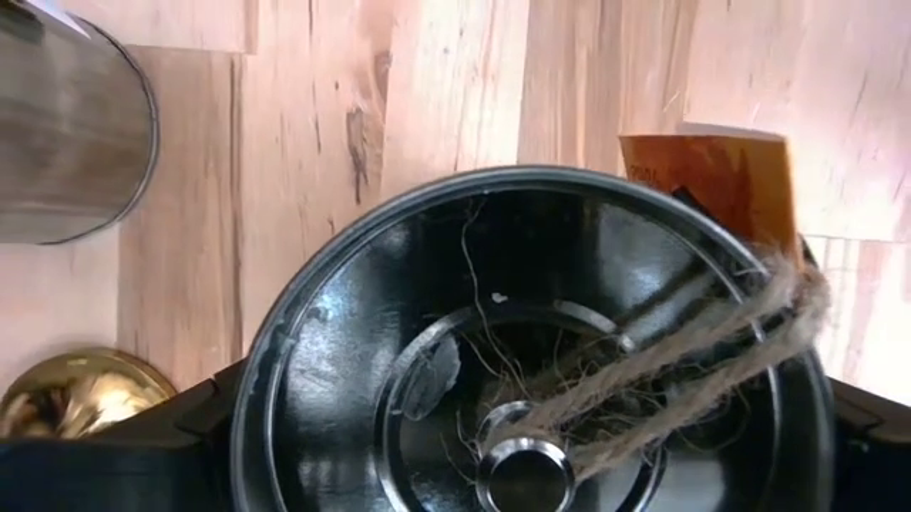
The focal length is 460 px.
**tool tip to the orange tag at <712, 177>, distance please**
Approximately 0.054 meters

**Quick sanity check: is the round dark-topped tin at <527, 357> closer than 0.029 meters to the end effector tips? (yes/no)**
No

